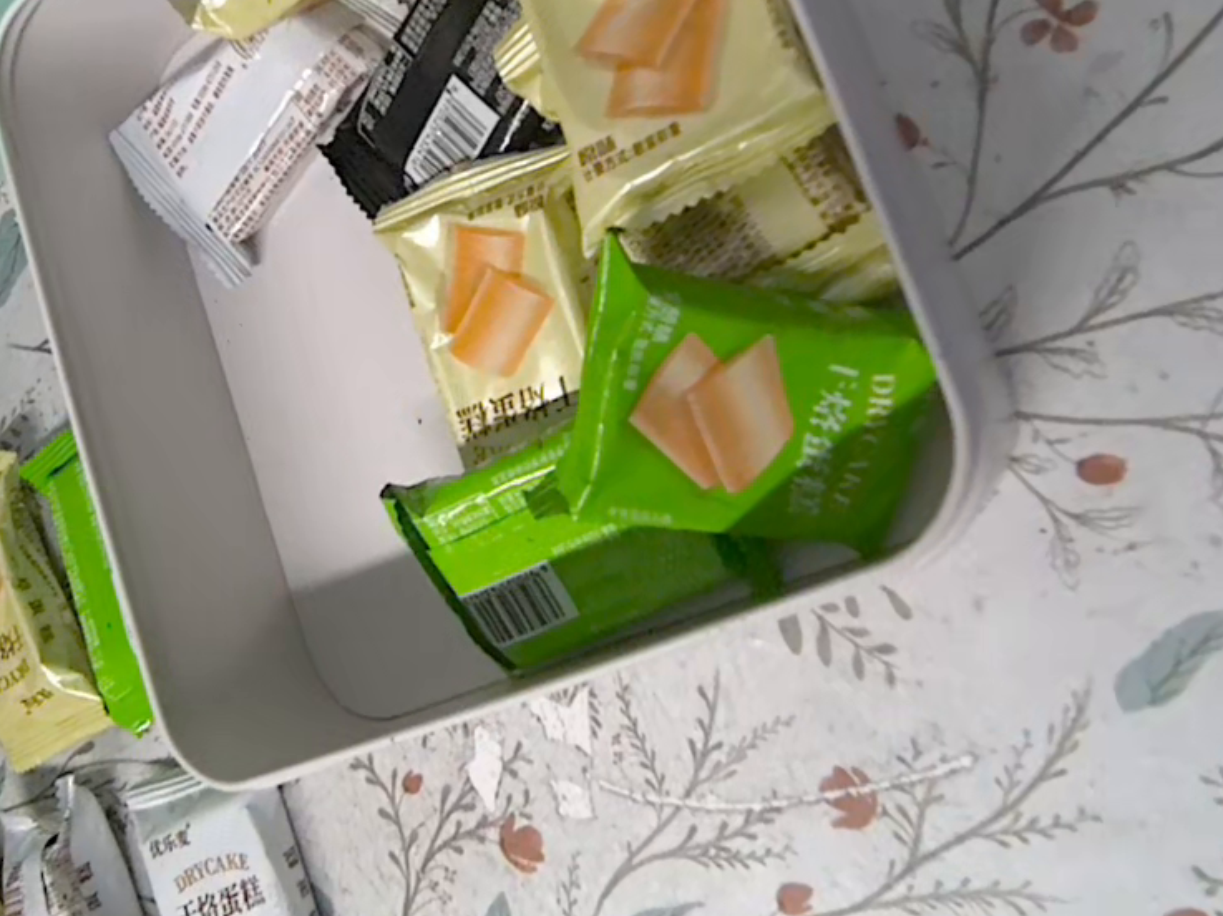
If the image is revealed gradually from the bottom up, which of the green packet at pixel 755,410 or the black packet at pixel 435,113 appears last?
the black packet

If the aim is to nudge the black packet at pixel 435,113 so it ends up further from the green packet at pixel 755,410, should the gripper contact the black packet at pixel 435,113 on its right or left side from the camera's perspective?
right

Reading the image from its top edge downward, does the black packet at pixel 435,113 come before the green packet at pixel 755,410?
yes

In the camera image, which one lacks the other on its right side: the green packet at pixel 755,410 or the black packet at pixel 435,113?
the green packet

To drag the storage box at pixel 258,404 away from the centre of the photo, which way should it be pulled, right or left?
left

